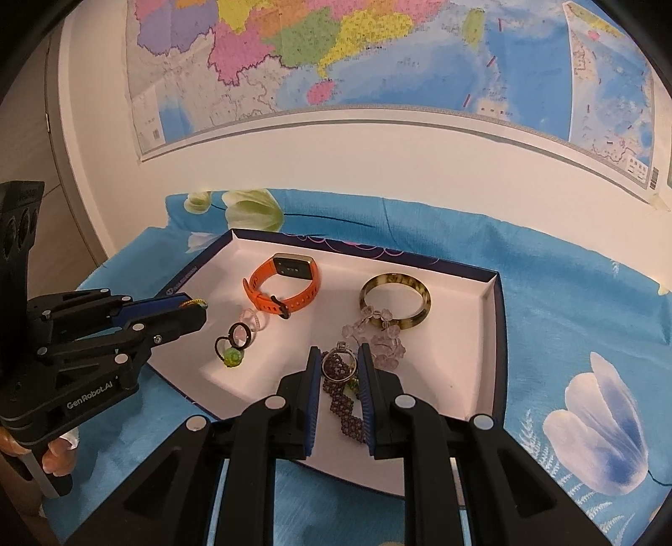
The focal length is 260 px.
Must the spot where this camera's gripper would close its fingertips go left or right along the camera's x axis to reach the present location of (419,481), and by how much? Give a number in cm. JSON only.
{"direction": "right", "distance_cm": 1.8}

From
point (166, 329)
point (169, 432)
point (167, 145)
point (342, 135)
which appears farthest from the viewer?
point (167, 145)

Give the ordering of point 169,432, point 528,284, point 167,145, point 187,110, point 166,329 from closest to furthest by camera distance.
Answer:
point 166,329 < point 169,432 < point 528,284 < point 187,110 < point 167,145

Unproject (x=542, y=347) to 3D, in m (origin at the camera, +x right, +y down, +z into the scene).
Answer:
(0.174, 0.048, 0.165)

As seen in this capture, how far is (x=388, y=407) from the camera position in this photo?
0.08 metres

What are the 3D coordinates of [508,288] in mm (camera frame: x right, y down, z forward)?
(175, -2, 221)

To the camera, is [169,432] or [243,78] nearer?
[169,432]

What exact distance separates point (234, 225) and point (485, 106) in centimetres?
38.2

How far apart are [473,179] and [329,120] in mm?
175

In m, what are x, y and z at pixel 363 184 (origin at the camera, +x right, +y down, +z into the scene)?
(0.031, -0.127, 0.290)

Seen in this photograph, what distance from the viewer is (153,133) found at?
1.177 feet

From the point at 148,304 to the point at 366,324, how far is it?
0.16 metres

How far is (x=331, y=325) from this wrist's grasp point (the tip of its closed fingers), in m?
0.08

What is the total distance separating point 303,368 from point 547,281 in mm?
271

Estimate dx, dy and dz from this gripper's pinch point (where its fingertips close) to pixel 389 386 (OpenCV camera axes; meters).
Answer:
(0.018, -0.002, -0.042)

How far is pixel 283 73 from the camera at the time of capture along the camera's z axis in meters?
0.22

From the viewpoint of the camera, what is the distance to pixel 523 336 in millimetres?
176

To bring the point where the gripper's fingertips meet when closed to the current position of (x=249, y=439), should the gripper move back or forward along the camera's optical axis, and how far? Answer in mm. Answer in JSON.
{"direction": "back", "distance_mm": 71}

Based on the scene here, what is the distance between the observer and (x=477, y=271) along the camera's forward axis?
0.664ft

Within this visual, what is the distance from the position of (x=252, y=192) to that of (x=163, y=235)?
195mm

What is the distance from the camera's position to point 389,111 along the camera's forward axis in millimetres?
220

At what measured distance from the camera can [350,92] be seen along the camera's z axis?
21.9cm

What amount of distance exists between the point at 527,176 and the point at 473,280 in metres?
0.14

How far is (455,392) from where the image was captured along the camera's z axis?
0.15 m

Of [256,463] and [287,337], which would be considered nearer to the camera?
[256,463]

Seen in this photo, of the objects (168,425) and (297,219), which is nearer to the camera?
(168,425)

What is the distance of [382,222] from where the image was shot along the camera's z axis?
28.2 centimetres
